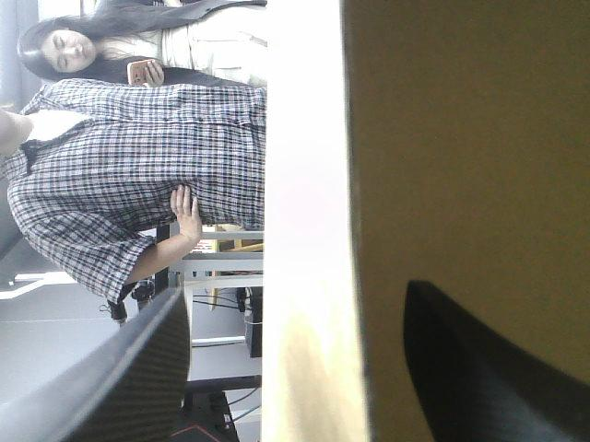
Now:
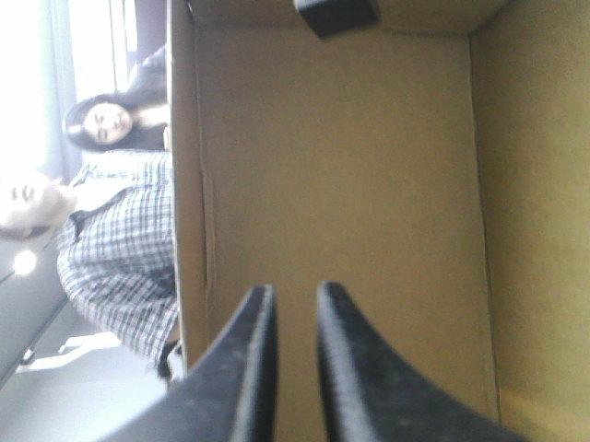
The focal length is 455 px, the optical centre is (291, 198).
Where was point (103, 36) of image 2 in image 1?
out of view
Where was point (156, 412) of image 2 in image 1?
on the gripper
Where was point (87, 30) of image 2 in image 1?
out of view
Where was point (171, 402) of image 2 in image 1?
on the gripper
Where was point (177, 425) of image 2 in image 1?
on the gripper
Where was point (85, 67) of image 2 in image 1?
out of view
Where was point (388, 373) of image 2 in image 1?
on the gripper
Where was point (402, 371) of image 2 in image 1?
on the gripper
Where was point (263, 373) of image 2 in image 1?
on the gripper
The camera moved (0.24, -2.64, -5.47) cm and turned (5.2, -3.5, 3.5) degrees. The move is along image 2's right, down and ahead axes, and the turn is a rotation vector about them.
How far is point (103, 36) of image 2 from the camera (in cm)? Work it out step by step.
In image 1: out of view, so can't triangulate
Depth: about 293.2 cm
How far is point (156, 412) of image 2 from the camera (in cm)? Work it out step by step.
In image 1: it moves with the camera, so can't triangulate
Depth: about 6.6 cm
